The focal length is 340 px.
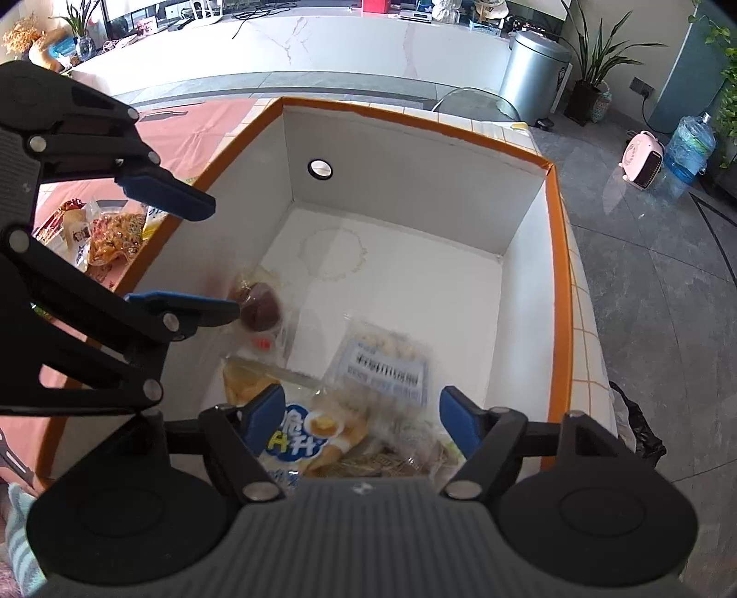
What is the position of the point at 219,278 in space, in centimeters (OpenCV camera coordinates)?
(-10.3, -2.2, 23.2)

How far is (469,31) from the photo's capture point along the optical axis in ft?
3.590

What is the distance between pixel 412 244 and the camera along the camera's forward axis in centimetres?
30.2

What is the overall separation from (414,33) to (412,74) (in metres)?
0.221

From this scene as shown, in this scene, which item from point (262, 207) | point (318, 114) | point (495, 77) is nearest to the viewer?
point (318, 114)

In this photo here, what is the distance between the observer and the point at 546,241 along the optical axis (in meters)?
0.199

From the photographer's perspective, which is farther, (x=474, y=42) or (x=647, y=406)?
(x=474, y=42)

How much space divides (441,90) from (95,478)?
66.18 inches

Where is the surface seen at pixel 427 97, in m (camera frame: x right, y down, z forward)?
(0.273, -0.914, 1.271)

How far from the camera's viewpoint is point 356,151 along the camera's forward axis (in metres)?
0.254

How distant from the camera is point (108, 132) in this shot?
0.108m

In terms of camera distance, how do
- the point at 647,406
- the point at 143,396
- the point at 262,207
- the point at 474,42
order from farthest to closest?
the point at 474,42 → the point at 647,406 → the point at 262,207 → the point at 143,396

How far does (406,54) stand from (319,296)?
4.998 ft

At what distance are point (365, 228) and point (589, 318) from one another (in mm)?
230

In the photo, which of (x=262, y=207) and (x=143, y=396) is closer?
(x=143, y=396)

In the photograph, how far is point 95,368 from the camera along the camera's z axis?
75 millimetres

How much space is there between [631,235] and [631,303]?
13.25 inches

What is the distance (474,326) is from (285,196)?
20.1 cm

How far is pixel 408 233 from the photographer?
12.12 inches

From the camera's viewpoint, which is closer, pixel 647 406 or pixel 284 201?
pixel 284 201

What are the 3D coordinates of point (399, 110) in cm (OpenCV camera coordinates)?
(5.0, -27.9, 42.4)

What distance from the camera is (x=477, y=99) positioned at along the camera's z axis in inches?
51.61

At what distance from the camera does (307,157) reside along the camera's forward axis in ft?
0.893
